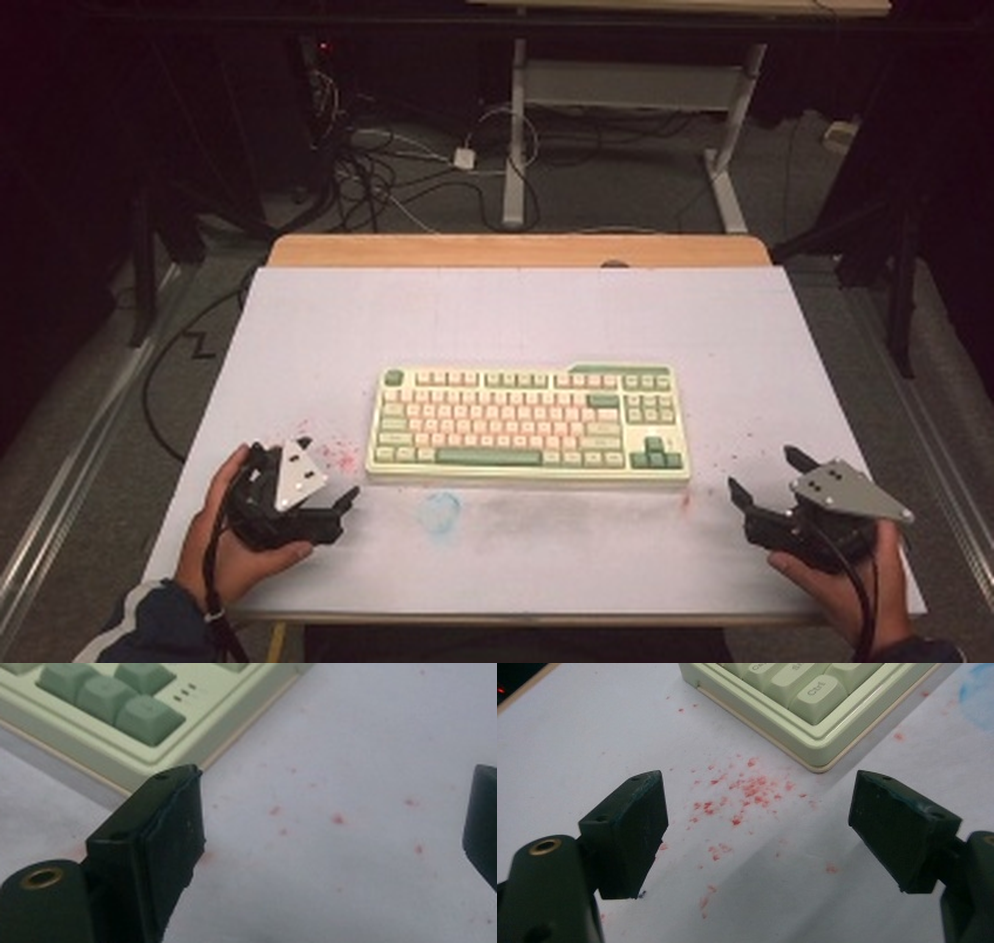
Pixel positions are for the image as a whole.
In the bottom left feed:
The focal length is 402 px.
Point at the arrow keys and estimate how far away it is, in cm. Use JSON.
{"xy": [109, 693], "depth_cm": 15.0}
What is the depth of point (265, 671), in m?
0.19
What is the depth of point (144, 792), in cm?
8.3
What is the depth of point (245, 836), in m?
0.16
